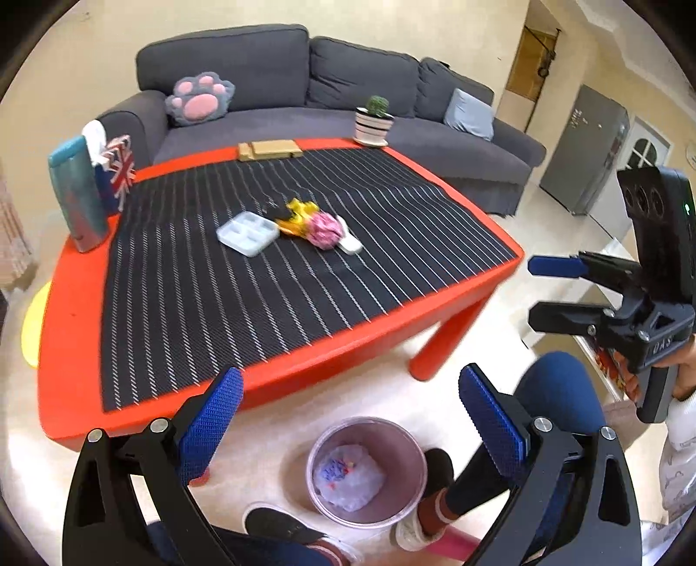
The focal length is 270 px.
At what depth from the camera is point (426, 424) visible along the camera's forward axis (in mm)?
645

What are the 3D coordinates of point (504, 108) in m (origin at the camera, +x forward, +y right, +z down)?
(2.193, 1.819, -2.204)

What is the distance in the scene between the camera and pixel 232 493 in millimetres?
444

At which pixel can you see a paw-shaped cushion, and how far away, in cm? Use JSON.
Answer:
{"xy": [199, 99], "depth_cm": 68.0}

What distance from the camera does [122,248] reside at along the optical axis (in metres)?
0.244

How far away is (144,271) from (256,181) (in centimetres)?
23.6

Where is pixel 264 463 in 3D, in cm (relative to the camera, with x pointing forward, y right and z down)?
(51.4, -20.1, 39.2)

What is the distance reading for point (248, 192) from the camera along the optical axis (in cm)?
36.5

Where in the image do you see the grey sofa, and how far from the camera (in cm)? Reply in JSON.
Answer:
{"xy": [331, 99], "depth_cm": 103.7}

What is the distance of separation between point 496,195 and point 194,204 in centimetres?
162.9

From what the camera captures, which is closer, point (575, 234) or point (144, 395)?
point (144, 395)

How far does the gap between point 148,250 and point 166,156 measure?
1.655 ft

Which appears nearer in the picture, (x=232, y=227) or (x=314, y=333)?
(x=314, y=333)

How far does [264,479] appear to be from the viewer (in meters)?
0.487

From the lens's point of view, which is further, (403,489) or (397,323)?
(403,489)

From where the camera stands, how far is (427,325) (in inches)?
11.51

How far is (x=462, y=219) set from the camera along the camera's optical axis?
42.5 centimetres

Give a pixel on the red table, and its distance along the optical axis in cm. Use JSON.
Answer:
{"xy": [279, 370], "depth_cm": 20.1}

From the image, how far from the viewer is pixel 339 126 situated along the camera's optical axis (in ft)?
2.733

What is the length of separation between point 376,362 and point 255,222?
560mm
